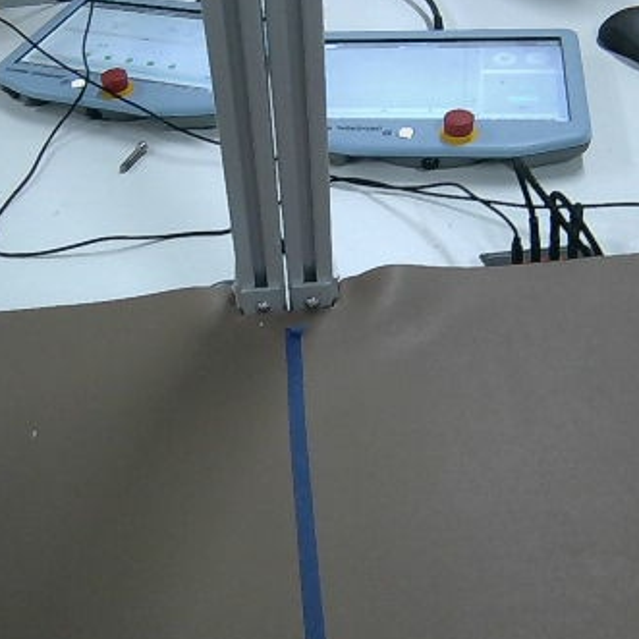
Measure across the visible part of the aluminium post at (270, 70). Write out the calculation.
Actual size: about 6.0 cm
Edge pixels: (211, 74), (323, 67)
Apparent size = sqrt((323 - 211)^2 + (74 - 67)^2) = 112 px
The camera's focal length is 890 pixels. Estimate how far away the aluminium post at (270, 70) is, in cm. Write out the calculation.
Depth = focal length * actual size / apparent size = 890 * 6.0 / 112 = 47.7 cm
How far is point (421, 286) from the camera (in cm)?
60.8
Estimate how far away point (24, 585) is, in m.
0.47
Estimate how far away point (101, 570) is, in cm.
47.5
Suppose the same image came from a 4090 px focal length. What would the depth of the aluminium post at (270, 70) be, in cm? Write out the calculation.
Depth = focal length * actual size / apparent size = 4090 * 6.0 / 112 = 219.1 cm
